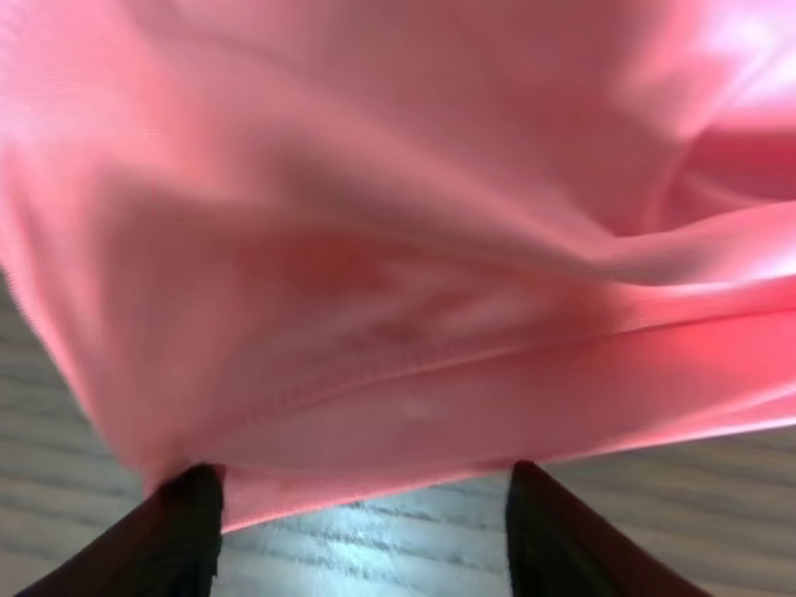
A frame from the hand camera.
Is the separation between the pink cloth at (412, 241) and the tool tip below 3.5cm? Answer in JSON.

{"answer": false}

